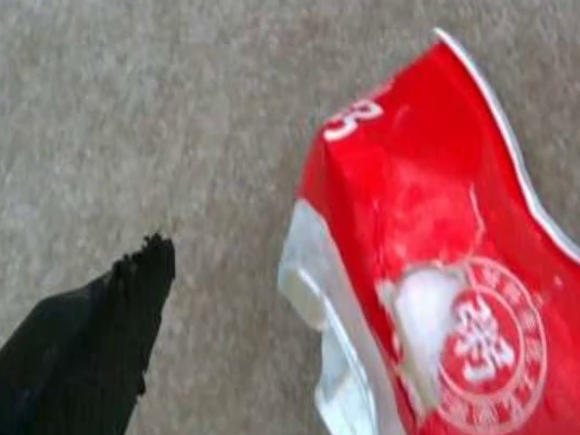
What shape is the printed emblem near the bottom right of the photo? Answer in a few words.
A circle
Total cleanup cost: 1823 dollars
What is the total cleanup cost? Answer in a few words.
1823 dollars
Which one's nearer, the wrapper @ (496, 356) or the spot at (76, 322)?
The spot at (76, 322).
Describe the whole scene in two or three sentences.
A crumpled red and white wrapper or paper package lies on a speckled grey-brown surface. It has white printing on it, including a round emblem with characters. A dark, rough-edged gripper tip comes in from the lower left.
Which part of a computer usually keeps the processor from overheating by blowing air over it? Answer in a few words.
The cooling fan
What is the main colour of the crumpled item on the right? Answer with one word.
Red
